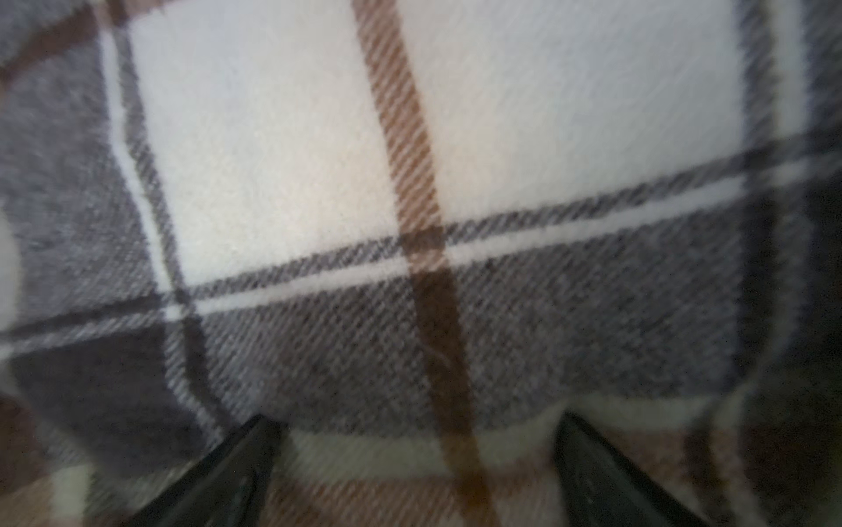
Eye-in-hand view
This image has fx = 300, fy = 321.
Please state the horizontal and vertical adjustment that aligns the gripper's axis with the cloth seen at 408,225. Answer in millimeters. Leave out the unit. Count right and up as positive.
(-3, 61)
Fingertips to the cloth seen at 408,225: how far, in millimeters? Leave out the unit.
62
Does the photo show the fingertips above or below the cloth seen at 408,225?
below
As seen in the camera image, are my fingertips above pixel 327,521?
yes
